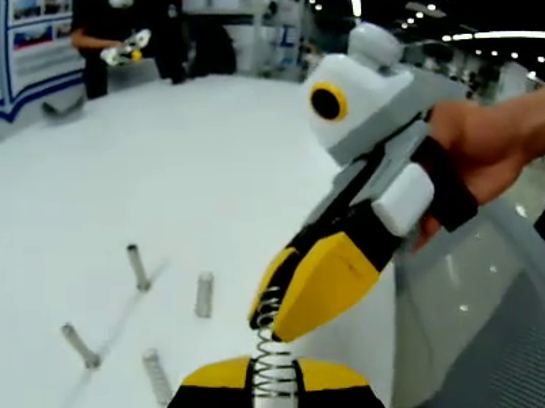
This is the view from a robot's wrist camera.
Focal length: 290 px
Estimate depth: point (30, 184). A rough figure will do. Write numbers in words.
Forty-three centimetres
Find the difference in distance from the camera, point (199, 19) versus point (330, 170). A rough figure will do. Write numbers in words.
One hundred forty centimetres
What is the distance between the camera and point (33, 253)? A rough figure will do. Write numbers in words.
Twenty-nine centimetres
